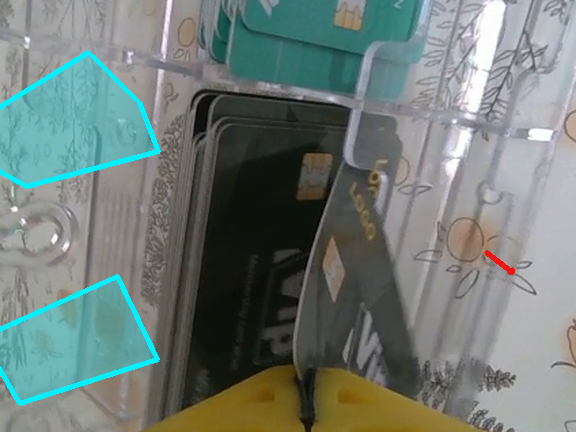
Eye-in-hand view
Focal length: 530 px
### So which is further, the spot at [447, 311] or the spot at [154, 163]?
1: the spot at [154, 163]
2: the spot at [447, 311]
1

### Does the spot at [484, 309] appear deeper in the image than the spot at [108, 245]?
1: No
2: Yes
1

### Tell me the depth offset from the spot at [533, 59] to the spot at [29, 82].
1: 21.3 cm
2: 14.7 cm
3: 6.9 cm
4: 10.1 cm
2

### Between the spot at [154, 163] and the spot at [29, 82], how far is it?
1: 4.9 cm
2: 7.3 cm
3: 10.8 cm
3

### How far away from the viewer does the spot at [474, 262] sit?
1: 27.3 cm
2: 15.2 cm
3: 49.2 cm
2

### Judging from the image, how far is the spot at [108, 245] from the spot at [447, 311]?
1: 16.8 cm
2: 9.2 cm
1

